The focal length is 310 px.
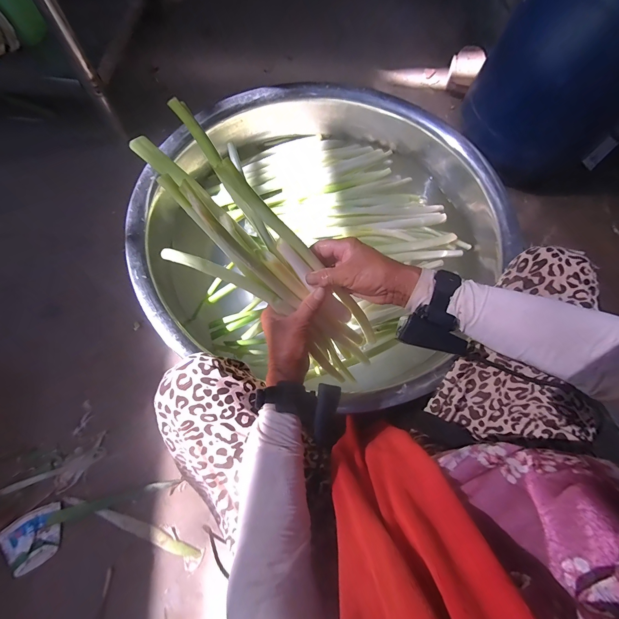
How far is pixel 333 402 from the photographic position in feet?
1.270

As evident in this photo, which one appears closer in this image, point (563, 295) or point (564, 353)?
point (564, 353)

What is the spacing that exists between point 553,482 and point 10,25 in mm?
1394

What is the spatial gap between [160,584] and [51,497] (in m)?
0.296

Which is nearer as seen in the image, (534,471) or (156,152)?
(534,471)

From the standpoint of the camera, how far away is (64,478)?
64.9cm

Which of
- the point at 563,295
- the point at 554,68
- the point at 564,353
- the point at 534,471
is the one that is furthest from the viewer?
the point at 554,68

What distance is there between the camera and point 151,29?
43.20 inches

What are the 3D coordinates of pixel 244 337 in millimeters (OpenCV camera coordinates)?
(-129, 56, 612)

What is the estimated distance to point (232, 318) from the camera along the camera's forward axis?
0.628 meters

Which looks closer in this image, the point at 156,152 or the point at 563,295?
the point at 156,152

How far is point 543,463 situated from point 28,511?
913mm

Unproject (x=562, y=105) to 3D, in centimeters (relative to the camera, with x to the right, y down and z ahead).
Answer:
(60.5, -48.7, 73.3)

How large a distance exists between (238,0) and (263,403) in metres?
1.682

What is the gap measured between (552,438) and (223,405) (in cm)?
38.4

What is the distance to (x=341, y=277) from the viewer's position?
369mm

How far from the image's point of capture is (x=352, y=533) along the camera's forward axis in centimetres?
25.7

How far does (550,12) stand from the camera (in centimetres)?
61.2

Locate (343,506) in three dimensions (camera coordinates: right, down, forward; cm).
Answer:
(3.3, 19.0, 29.5)

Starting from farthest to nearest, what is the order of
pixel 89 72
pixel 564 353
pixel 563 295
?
pixel 89 72, pixel 563 295, pixel 564 353

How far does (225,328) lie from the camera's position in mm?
615

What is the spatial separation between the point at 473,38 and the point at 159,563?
1.793 m

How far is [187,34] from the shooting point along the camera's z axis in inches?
49.94
